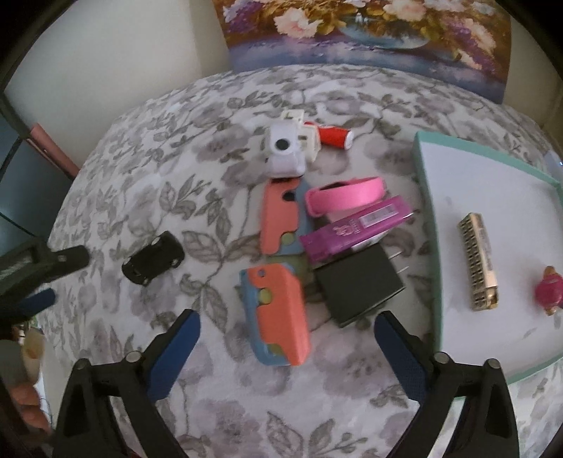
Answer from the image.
**distance from camera to the black charger? (Unit: centimeters) Leave out the unit.**
13.0

**Please tell me whether the red spool or the teal-rimmed white tray is farther from the camera.**
red spool

**how far the black toy car at (153,258) from the teal-rimmed white tray at (450,228)
(Unit: centimeters) Leave out the unit.**
27.6

**Measure the width of the purple case from the image. (Unit: centimeters) Leave out the unit.**
1.9

**dist the red spool at (334,137) to the black charger at (359,284)? (Unit: centimeters) Leave out the unit.**
14.9

